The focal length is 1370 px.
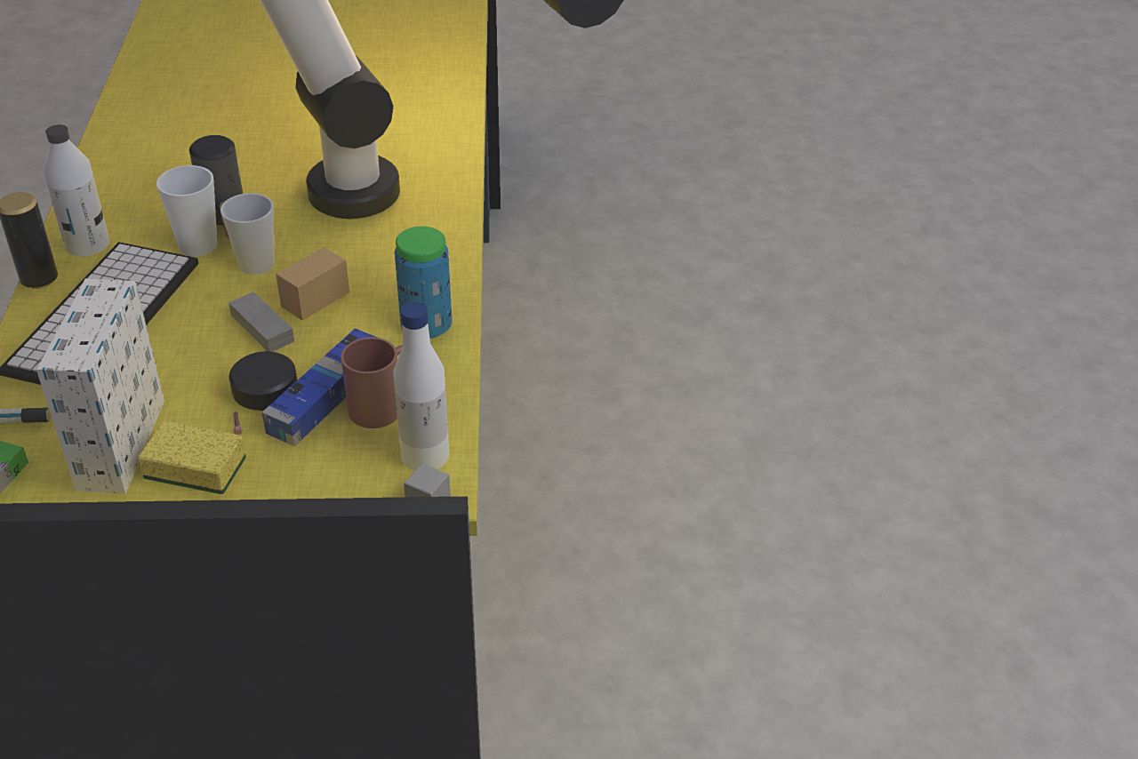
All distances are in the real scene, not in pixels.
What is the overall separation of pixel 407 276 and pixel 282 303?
222mm

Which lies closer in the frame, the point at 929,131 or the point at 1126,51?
the point at 929,131

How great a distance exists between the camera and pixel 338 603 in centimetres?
115.9

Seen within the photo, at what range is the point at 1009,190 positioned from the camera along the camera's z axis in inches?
143.81

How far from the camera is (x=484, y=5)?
8.612ft

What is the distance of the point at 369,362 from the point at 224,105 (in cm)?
80.4

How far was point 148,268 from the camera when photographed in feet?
6.413

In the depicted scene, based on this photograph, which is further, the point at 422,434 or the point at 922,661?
the point at 922,661

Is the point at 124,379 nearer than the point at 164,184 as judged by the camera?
Yes

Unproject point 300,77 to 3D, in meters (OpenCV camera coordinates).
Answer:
(-0.397, -0.446, 2.018)

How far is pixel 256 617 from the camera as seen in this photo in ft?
3.832

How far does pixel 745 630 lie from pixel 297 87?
49.76 inches

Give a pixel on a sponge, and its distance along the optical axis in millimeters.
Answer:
(192, 457), 1641 millimeters

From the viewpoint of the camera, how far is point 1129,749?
92.62 inches

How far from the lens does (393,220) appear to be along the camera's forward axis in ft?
6.832

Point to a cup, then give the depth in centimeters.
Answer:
(190, 208), 194.2 centimeters

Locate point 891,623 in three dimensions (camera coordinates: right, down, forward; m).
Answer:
(0.602, 0.456, 2.551)

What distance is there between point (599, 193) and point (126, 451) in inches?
84.50

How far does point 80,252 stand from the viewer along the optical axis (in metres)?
1.999
